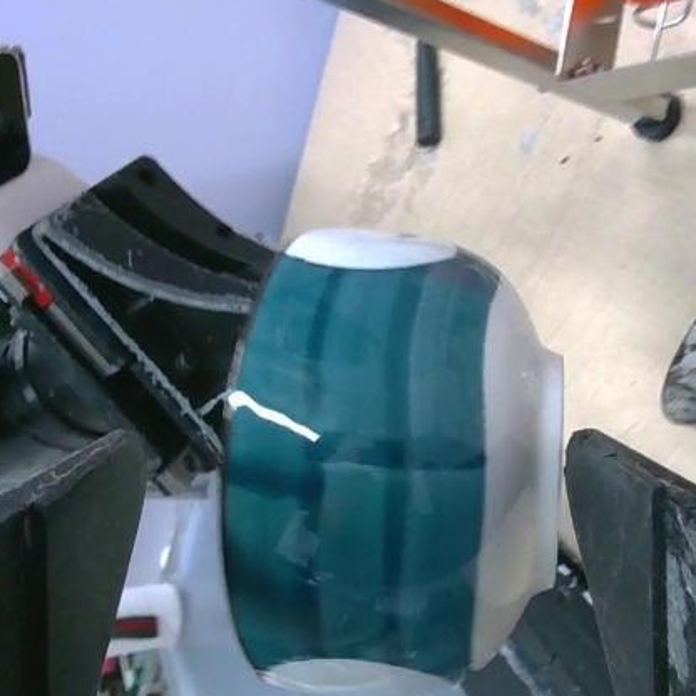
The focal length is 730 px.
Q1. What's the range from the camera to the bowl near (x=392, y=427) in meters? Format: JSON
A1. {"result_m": 0.133}

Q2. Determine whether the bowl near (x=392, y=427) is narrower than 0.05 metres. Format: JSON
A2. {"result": false}

